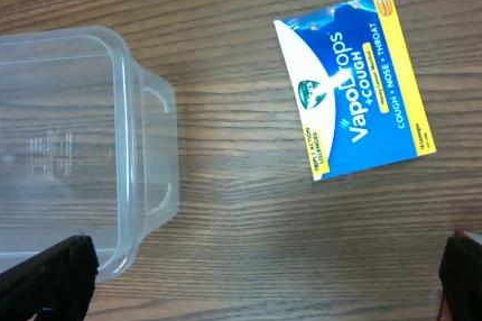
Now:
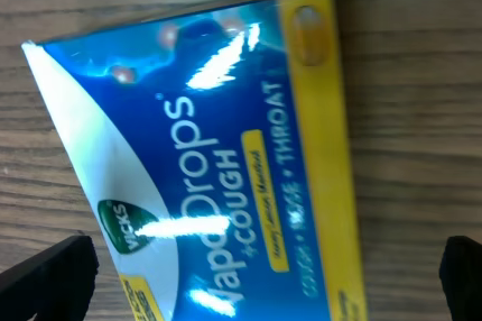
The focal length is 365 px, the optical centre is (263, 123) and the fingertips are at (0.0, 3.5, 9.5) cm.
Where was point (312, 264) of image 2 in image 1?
[399, 106]
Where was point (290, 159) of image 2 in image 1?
[383, 53]
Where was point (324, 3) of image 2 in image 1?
out of view
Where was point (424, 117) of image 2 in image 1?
[440, 55]
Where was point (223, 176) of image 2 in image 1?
[355, 64]
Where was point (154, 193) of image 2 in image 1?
[325, 75]
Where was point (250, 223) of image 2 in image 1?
[368, 86]
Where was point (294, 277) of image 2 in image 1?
[392, 116]
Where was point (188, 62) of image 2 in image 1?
[339, 19]
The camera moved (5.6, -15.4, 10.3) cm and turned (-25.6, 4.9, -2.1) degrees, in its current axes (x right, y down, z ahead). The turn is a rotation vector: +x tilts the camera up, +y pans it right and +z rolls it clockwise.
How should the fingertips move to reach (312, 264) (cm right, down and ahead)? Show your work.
Same point in image 1: (399, 106)
Lens distortion: small
Corrected for the turn = (399, 106) rotated by (25.6, -4.9, 2.1) degrees = (383, -65)
Shift in y = -65 - 264 = -329 px
Pixels from centre = -65 - 123 = -188 px
Depth = (focal length · move down - pixels from centre · move ahead) / shift = (365 · (-15.4) - (-188) · 10.3) / (-329) = (-5621 - (-1936.4)) / (-329) = -3684.6 / (-329) = 11.2 cm
Right of the camera = (x - centre x) · depth / focal length = (312 - 263) · 11.2 / 365 = 1.5 cm
Down from the camera = (y - centre y) · depth / focal length = (264 - 123) · 11.2 / 365 = 4.3 cm
Offset = (right, down, depth) - fingertips = (1.5, 4.3, 11.2) - (0.0, 3.5, 9.5) = (1.5, 0.8, 1.7) cm
Between the fingers? maybe
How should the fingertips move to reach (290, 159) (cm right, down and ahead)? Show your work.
Same point in image 1: (383, 53)
Lens distortion: small
Corrected for the turn = (383, 53) rotated by (25.6, -4.9, 2.1) degrees = (377, -136)
Shift in y = -136 - 159 = -295 px
Pixels from centre = -136 - 123 = -259 px
Depth = (focal length · move down - pixels from centre · move ahead) / shift = (365 · (-15.4) - (-259) · 10.3) / (-295) = (-5621 - (-2667.7)) / (-295) = -2953.3 / (-295) = 10.0 cm
Right of the camera = (x - centre x) · depth / focal length = (290 - 263) · 10.0 / 365 = 0.7 cm
Down from the camera = (y - centre y) · depth / focal length = (159 - 123) · 10.0 / 365 = 1.0 cm
Offset = (right, down, depth) - fingertips = (0.7, 1.0, 10.0) - (0.0, 3.5, 9.5) = (0.7, -2.5, 0.5) cm
Between the fingers? no
